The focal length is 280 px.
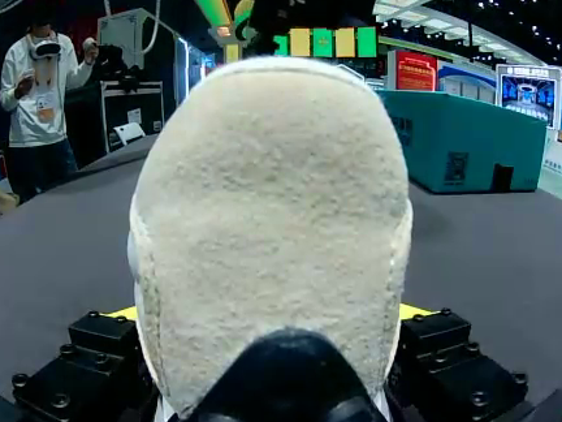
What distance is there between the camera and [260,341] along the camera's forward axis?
0.179 feet

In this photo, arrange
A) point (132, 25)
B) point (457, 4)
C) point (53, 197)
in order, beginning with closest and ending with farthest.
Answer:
point (53, 197) → point (132, 25) → point (457, 4)

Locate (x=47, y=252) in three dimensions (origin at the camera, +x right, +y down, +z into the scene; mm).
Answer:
(-220, 42, 189)

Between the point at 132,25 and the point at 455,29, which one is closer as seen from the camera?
the point at 132,25

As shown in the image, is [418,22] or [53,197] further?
[418,22]

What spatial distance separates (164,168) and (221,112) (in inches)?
0.75

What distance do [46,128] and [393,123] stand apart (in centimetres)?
148.4

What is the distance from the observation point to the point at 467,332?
6.7cm

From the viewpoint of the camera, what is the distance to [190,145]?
0.06 meters

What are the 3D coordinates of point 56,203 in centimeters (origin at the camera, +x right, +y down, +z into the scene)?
(-31.4, -0.7, 29.3)

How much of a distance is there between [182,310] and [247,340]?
1.6cm

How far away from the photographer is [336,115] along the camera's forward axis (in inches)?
2.36

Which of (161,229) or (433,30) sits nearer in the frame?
(161,229)

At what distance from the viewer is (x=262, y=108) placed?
2.31 inches

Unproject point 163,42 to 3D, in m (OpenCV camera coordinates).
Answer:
(-2.316, -3.336, 4.367)

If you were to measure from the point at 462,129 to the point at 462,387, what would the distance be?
366 mm

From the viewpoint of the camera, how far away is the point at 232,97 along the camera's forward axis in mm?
59

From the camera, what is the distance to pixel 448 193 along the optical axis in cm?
34.7

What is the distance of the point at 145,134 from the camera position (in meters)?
2.19

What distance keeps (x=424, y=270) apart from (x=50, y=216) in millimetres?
405

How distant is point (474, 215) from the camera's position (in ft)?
0.91

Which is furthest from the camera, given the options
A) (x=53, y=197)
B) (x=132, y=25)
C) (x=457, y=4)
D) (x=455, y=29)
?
(x=455, y=29)
